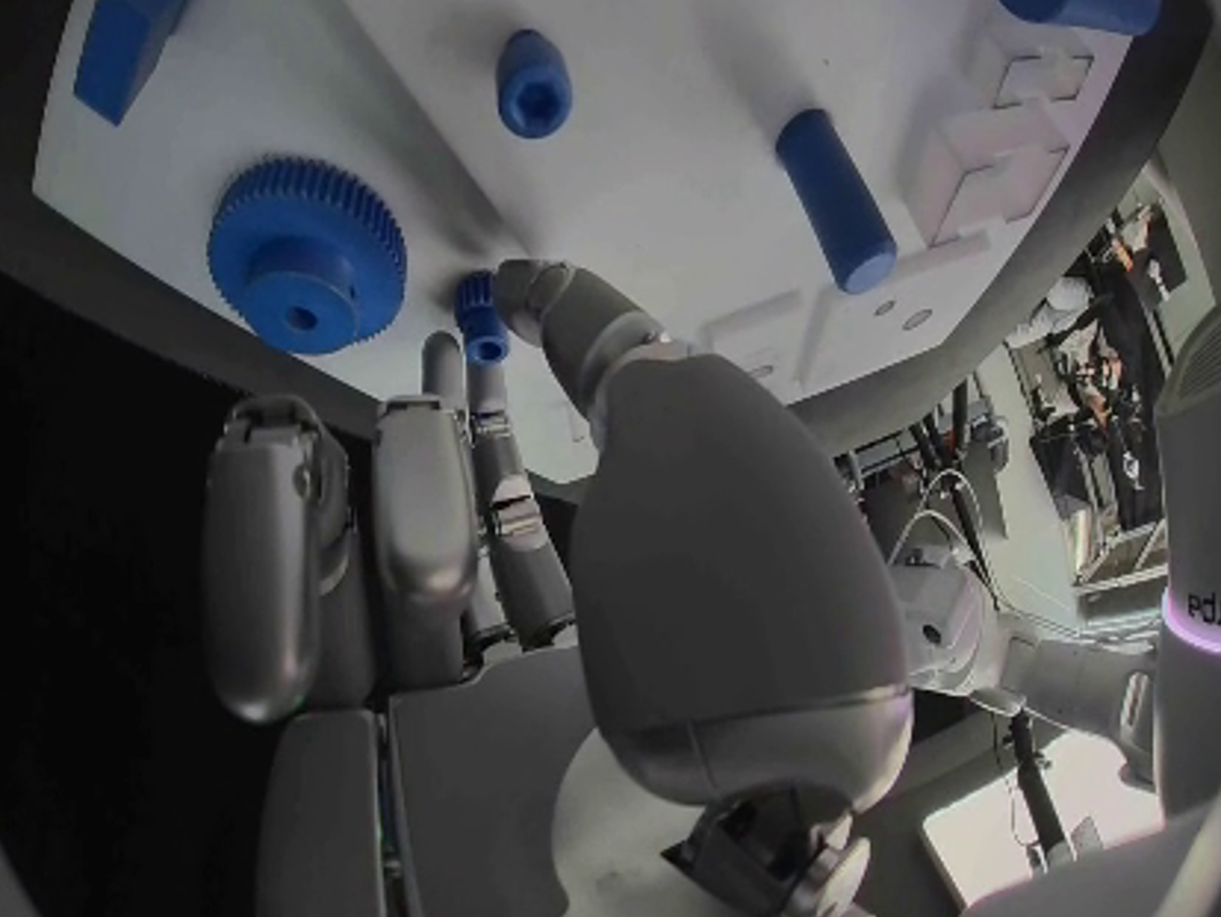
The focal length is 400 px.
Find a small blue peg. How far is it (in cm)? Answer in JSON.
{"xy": [485, 325], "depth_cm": 12.8}
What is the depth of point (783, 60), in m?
0.069
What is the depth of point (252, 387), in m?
0.151
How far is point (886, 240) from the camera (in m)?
0.070
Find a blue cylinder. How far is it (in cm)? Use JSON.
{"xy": [839, 196], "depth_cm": 7.4}
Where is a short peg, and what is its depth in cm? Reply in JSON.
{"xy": [532, 78], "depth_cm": 5.5}
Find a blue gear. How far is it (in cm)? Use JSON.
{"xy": [305, 249], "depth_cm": 8.3}
